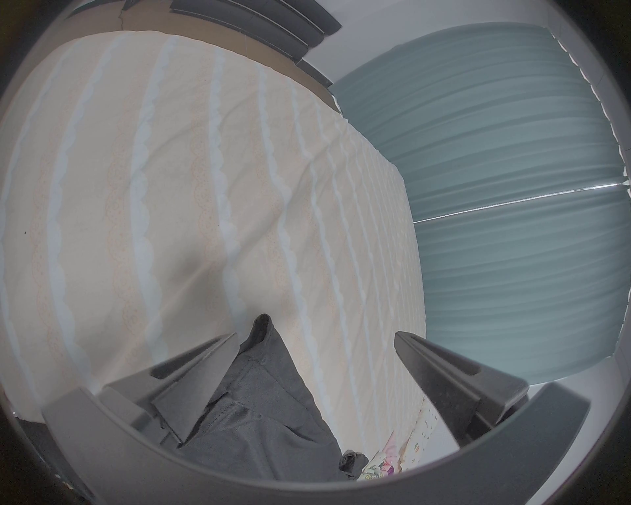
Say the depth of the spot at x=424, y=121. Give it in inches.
It's roughly 39.9 inches from the lens.
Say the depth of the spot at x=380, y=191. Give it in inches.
It's roughly 20.8 inches from the lens.
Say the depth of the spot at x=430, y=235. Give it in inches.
It's roughly 46.5 inches from the lens.
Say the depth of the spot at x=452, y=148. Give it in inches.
It's roughly 37.1 inches from the lens.
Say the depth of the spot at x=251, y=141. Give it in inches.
It's roughly 7.3 inches from the lens.
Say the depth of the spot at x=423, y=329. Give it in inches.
It's roughly 35.9 inches from the lens.
